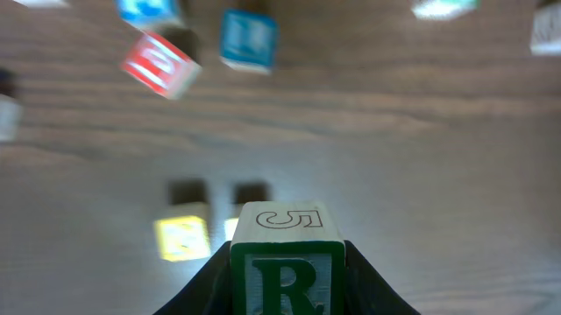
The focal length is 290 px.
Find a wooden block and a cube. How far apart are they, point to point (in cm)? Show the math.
Wooden block: pixel (546, 34), depth ≈ 21.9 cm
Cube: pixel (160, 66), depth ≈ 17.7 cm
Difference in the image plane ≈ 28.3 cm
Depth difference = 21.9 − 17.7 = 4.2 cm
Straight-line distance = √(difference in the image plane² + depth difference²) = √(28.3² + 4.2²) = 28.6 cm
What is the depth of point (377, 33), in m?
0.217
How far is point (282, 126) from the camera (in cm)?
22.1
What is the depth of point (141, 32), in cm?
20.0
